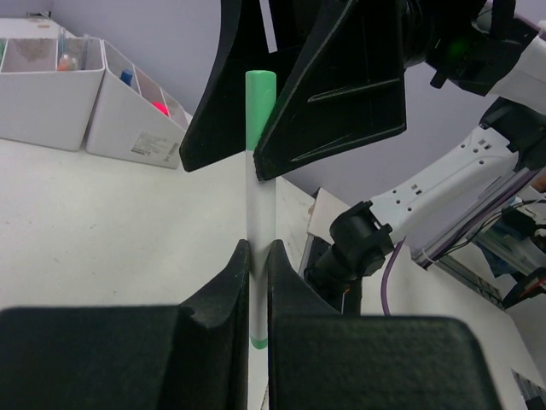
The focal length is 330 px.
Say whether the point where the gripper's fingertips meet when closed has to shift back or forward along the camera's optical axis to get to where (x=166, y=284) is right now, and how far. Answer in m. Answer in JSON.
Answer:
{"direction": "forward", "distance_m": 0.252}

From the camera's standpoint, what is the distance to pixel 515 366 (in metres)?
0.69

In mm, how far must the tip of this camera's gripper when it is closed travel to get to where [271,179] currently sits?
38

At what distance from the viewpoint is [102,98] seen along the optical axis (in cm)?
43.3

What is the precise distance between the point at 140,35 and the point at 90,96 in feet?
1.28

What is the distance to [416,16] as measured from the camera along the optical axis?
20.7cm

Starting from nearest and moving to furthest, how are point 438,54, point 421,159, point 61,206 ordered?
point 438,54 < point 61,206 < point 421,159

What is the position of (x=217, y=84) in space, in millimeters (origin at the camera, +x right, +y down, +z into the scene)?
(-32, -65, 176)

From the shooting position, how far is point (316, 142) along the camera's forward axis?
0.14m

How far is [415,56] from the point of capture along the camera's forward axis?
22.7 centimetres

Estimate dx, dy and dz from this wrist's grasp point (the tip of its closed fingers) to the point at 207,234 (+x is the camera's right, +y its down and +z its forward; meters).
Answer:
(-0.097, 0.016, 0.350)

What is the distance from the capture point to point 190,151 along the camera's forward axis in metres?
0.17

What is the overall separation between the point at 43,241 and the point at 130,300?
0.369 ft

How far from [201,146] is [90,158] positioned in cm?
39.0

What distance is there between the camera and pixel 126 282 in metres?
0.37

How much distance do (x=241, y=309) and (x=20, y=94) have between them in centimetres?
46.2

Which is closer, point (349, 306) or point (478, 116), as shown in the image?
point (349, 306)

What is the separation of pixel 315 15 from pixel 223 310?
6.36 inches

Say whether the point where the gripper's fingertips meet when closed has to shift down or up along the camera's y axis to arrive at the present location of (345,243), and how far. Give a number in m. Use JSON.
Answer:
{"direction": "down", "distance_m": 0.027}

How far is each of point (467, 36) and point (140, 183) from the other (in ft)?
1.45

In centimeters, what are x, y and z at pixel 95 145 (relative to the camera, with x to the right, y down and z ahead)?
(-26.5, -9.0, 47.9)

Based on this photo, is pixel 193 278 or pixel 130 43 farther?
pixel 130 43

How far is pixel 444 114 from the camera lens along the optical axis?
2.203ft

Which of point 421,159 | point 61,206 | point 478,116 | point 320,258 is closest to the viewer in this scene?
point 61,206

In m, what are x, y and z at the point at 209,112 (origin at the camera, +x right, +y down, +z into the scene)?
(-0.036, -0.050, 0.174)

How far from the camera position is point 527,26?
0.25m

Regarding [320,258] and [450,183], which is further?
[320,258]
